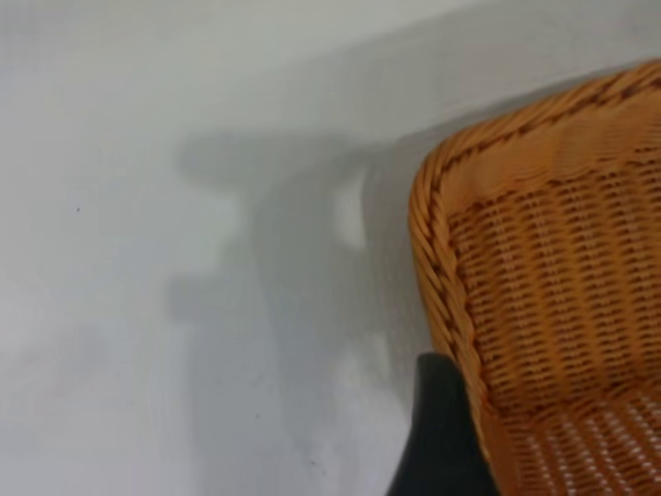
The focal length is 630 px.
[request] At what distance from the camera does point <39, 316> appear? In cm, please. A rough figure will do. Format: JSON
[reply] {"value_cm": 35}
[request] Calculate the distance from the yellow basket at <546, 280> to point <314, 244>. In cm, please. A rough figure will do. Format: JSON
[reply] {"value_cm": 13}
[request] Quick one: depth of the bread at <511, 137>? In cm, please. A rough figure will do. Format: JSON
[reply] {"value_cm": null}
